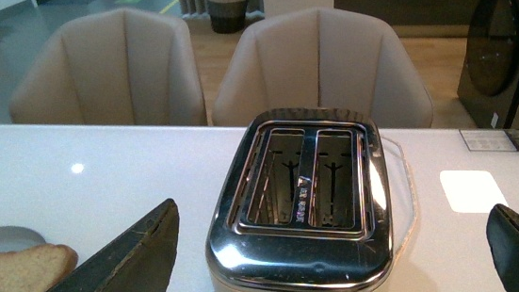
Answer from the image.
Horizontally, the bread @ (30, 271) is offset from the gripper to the left.
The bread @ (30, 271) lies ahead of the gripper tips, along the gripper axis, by 0.197 meters.
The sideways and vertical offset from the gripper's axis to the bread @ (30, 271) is 0.304 meters left and 0.267 meters down.
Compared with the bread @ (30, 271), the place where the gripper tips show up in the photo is higher.
